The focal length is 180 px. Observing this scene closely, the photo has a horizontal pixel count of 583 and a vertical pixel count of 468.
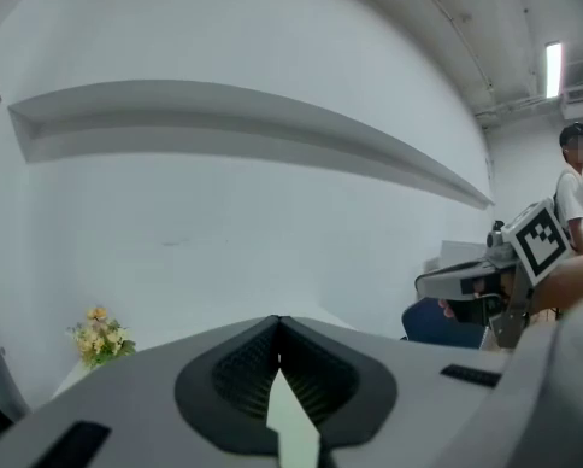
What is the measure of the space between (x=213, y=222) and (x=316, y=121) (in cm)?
51.5

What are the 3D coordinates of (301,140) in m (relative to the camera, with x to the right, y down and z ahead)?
(0.046, -0.370, 0.674)

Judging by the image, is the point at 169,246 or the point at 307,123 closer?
the point at 169,246

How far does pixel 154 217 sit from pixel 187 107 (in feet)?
1.20

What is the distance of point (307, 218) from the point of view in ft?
2.28

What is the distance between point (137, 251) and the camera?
433 mm

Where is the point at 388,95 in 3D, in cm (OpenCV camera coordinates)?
(47.5, -64.6, 69.3)

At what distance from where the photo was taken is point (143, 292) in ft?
1.45

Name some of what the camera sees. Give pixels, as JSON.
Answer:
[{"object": "flowers", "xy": [99, 338]}]

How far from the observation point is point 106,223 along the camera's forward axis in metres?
0.38

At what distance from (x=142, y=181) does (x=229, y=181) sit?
0.901ft

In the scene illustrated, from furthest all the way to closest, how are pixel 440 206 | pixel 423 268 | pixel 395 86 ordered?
pixel 440 206 → pixel 423 268 → pixel 395 86

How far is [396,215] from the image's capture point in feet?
3.17

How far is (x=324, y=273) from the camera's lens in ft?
2.44

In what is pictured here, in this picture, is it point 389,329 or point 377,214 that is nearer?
point 377,214

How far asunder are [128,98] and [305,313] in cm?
92.7

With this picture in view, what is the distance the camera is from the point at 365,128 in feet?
2.13

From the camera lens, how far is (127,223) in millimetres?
416
